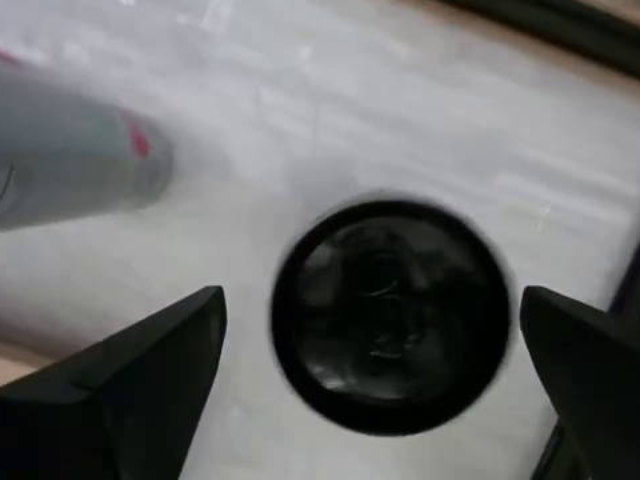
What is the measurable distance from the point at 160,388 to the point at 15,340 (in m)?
0.248

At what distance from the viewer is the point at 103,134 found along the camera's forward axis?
0.172 meters

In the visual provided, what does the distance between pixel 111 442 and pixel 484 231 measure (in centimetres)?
22.9

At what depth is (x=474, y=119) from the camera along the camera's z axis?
241 millimetres

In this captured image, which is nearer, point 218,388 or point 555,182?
point 555,182

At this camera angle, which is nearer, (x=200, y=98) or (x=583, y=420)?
(x=583, y=420)

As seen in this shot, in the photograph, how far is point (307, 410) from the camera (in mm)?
269

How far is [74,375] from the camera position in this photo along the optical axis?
0.063 m

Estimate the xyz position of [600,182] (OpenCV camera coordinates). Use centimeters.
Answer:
(16.4, -3.4, 24.4)

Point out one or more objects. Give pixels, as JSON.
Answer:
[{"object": "dark-topped round can", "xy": [390, 316]}]

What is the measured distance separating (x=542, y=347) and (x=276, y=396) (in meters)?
0.197

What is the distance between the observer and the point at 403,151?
24.5 cm

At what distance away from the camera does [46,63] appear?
243mm

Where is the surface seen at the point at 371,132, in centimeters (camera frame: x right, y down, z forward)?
(2.9, -6.1, 24.4)

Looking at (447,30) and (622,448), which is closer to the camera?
(622,448)

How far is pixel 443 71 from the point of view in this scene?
0.238 meters

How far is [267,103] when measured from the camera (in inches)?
9.57

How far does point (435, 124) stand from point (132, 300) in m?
0.203
